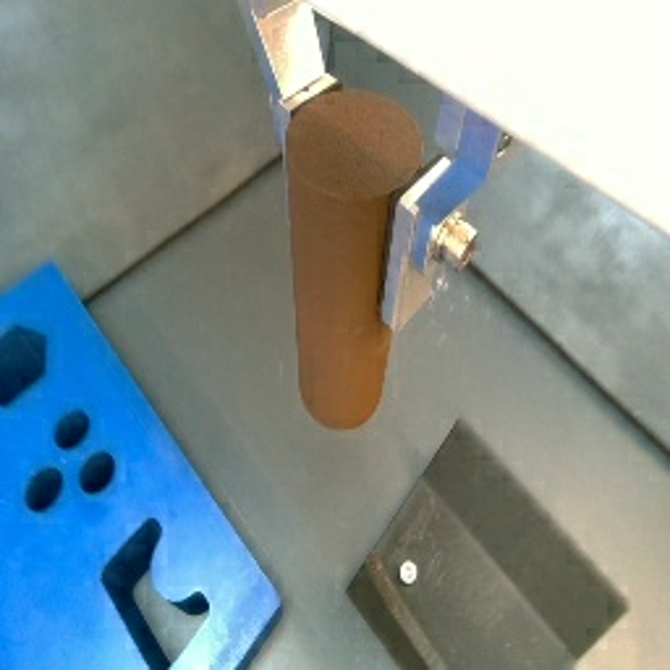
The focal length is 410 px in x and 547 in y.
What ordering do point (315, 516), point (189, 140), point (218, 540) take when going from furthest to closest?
point (189, 140)
point (315, 516)
point (218, 540)

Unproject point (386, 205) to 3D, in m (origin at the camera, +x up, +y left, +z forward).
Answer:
(0.029, -0.017, 0.119)

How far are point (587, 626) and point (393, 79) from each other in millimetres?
343

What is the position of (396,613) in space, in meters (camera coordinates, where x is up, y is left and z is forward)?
(-0.099, -0.033, 0.195)

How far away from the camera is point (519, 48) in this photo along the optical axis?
0.215 ft

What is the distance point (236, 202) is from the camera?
379mm

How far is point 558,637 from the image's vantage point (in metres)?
0.24

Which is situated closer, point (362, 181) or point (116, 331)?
point (362, 181)

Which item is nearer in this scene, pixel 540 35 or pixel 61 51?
pixel 540 35

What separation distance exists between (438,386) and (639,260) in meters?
0.16

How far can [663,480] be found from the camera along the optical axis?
0.992 ft

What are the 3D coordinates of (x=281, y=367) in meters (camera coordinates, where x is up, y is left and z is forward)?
(-0.017, 0.035, 0.314)

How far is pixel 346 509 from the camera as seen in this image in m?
0.28

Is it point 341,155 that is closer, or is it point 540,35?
point 540,35

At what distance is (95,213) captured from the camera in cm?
31.3

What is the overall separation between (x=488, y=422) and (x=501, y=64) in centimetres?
27.2

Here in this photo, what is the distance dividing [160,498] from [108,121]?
224mm

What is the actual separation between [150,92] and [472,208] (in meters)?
0.28

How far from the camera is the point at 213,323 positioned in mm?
324

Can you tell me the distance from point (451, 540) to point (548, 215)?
0.677 feet

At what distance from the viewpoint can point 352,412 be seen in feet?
0.62

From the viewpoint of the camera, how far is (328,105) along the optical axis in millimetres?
134

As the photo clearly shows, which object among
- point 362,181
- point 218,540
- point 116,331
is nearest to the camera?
point 362,181
